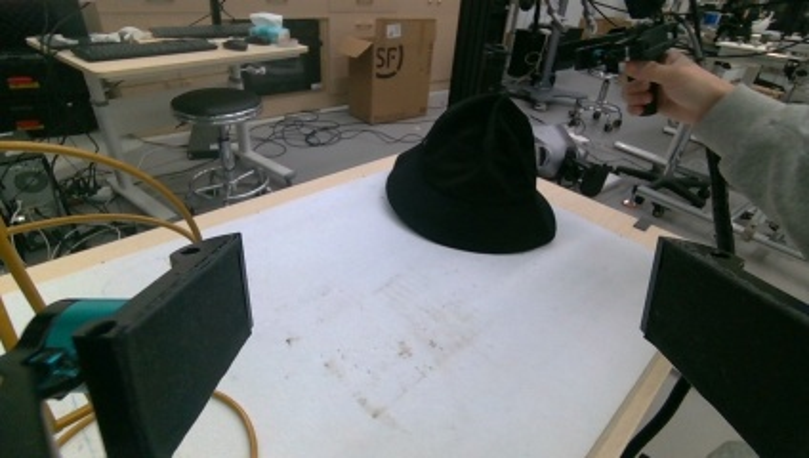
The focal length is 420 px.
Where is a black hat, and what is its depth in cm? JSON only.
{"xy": [464, 197], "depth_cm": 58.3}
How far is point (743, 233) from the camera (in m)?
1.850
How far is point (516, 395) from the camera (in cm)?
38.3
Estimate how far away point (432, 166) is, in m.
0.612
